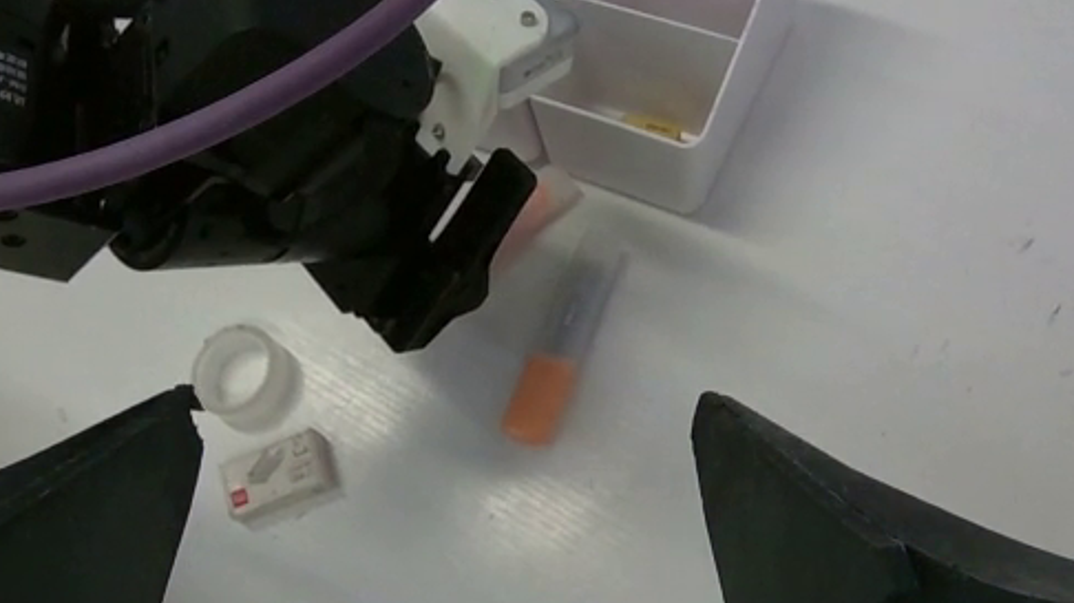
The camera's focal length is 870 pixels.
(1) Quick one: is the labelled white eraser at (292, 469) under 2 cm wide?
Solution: No.
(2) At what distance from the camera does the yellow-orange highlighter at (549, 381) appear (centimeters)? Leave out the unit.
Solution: 42.4
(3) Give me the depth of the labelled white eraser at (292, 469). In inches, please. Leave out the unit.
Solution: 17.2
